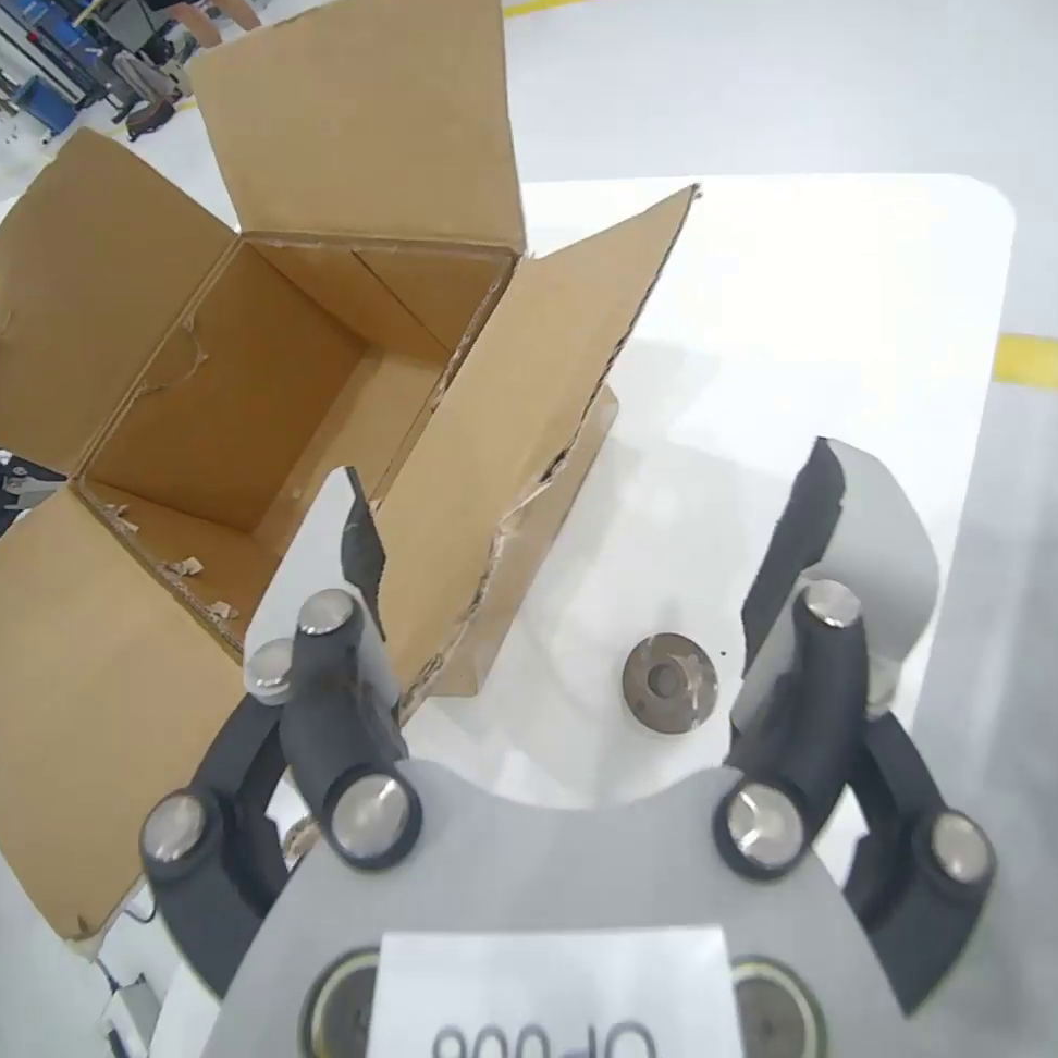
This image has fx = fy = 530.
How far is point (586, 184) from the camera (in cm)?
51.4
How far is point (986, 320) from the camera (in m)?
0.318
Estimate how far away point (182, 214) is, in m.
0.391
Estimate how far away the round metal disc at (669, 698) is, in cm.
29.1
